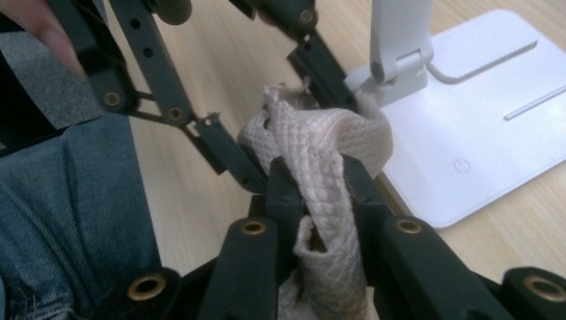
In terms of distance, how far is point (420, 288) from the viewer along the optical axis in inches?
1.98

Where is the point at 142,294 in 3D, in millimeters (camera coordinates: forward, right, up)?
(53, -24, -23)

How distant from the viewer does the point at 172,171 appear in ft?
0.69

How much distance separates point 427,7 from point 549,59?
12.1 cm

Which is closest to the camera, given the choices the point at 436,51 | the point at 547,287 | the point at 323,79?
the point at 547,287

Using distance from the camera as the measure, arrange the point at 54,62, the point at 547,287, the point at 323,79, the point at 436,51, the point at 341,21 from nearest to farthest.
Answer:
the point at 547,287
the point at 323,79
the point at 436,51
the point at 341,21
the point at 54,62

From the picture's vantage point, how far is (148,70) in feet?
0.37

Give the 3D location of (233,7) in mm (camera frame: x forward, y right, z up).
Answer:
(286, -46, 143)

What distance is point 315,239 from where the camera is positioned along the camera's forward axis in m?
0.08

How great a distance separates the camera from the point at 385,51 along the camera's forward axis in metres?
0.18

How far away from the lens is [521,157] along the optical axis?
0.606 feet

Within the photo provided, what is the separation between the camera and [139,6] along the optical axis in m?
0.11

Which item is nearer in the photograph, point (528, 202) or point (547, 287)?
point (547, 287)

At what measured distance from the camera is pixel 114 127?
1.008 feet

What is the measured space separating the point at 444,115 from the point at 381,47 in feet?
0.22

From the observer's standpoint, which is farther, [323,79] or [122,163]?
[122,163]

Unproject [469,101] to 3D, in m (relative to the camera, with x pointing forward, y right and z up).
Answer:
(0.204, 0.127, 0.039)

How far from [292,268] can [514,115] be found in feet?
0.66

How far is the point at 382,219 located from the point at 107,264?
0.27 metres

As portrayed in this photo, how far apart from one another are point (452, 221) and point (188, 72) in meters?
0.22

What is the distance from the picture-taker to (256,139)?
0.11 meters

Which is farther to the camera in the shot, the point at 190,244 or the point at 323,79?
the point at 190,244

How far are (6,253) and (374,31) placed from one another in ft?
1.05
